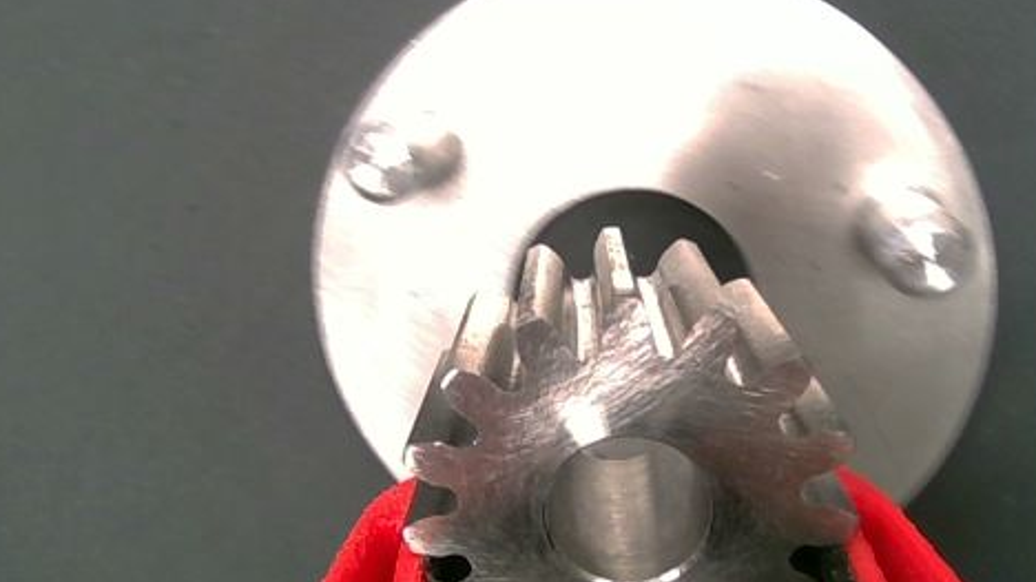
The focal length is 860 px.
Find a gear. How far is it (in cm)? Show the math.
Pixel: (702, 441)
Edges: (438, 375), (790, 551)
Apparent span = √((790 − 438)² + (551 − 375)²) = 394 px
Real span ≈ 3.5 cm
Depth = focal length × real span / apparent span = 860 × 3.5 / 394 = 7.6 cm
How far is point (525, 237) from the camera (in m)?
0.173
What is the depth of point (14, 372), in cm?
21.3
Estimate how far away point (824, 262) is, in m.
0.163
